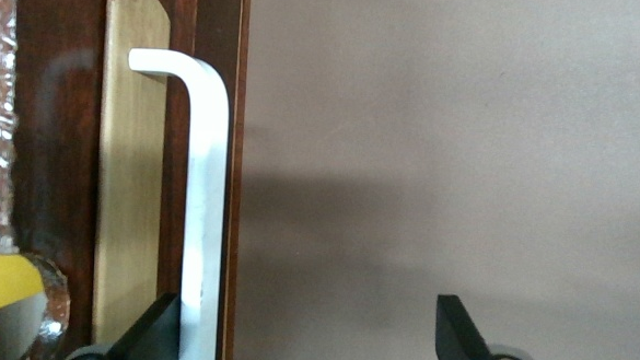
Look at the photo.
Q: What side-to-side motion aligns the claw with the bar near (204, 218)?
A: 3.1 centimeters to the left
